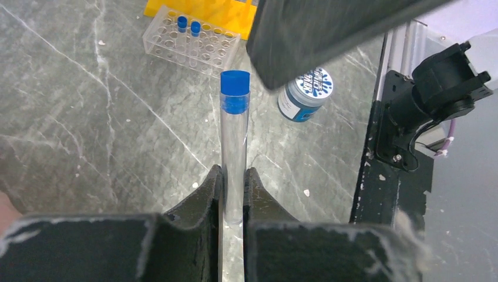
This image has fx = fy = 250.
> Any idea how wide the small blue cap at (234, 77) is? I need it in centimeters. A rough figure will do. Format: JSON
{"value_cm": 1}
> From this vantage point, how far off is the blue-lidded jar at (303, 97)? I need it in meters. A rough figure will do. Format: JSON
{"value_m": 0.35}
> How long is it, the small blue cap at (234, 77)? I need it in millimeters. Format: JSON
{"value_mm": 18}
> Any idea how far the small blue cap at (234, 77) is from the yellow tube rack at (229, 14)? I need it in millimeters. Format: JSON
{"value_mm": 399}
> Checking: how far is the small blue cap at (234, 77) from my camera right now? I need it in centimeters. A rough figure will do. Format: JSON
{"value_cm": 10}
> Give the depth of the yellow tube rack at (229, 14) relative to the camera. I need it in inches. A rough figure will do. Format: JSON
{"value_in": 18}
